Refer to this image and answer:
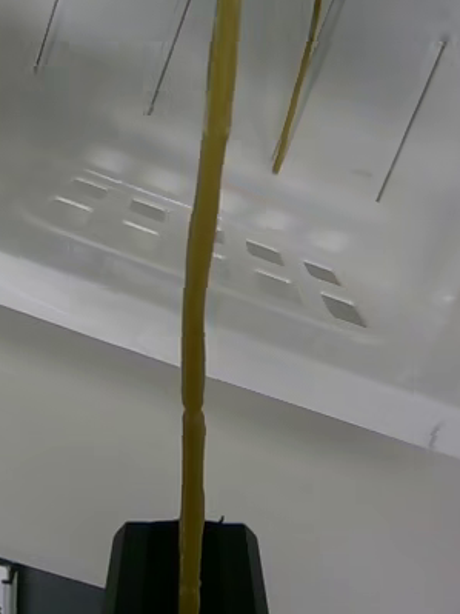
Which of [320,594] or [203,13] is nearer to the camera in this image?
[203,13]

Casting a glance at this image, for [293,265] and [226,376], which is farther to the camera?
[293,265]

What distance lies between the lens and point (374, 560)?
1.109 feet

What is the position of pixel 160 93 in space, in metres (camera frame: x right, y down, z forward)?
(-0.029, -0.091, 0.246)

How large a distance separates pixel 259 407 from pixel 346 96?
153 millimetres

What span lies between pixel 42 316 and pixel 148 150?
0.384 feet

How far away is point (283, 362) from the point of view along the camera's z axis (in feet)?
0.55

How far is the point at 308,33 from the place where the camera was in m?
0.24

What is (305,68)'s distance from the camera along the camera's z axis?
24.8 centimetres

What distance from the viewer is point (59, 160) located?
0.801 ft

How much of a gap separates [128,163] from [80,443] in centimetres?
14.2

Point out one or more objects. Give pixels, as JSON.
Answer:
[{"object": "yellow-green stem", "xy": [206, 208]}]

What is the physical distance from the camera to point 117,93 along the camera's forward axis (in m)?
0.24

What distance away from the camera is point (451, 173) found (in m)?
0.27

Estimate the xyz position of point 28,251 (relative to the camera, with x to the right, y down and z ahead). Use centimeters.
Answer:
(-5.4, -1.5, 15.8)

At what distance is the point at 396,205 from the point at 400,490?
0.15 m

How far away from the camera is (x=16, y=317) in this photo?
0.28m

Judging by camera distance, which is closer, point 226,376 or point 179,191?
point 226,376
